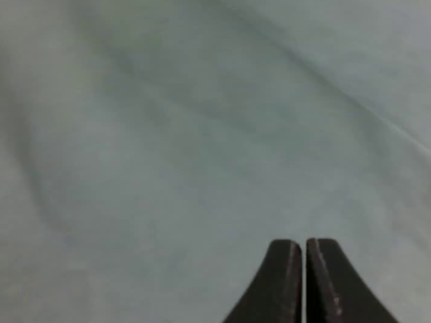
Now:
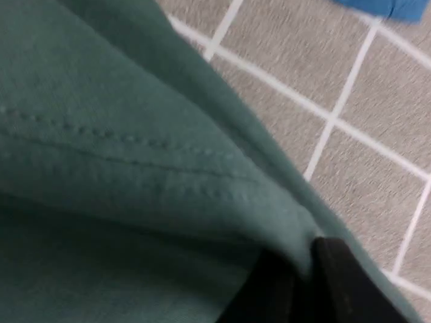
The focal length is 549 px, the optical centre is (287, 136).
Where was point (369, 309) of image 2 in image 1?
on the gripper
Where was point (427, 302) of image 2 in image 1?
out of view
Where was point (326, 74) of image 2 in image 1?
out of view
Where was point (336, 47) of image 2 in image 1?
out of view
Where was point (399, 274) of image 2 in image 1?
out of view
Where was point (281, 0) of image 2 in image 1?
out of view
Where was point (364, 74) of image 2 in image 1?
out of view
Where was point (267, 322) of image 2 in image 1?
on the gripper
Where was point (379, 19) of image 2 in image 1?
out of view
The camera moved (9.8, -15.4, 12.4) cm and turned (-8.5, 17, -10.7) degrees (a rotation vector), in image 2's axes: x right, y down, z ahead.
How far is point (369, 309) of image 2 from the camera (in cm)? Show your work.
Match in image 1: it moves with the camera, so can't triangulate
Estimated depth ≈ 8.5 cm
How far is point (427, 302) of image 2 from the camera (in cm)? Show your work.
Match in image 1: out of view, so can't triangulate
Estimated depth ≈ 23.0 cm
